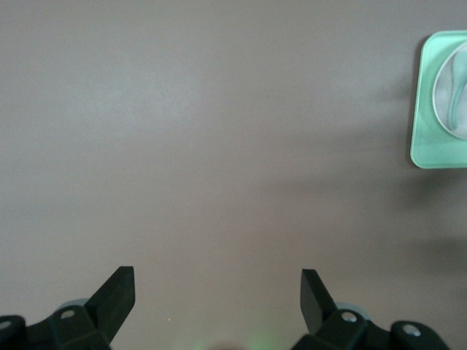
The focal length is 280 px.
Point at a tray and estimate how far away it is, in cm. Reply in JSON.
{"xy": [430, 146], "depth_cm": 58.4}
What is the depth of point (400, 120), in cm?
58.2
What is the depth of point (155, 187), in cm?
61.6
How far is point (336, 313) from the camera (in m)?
0.109
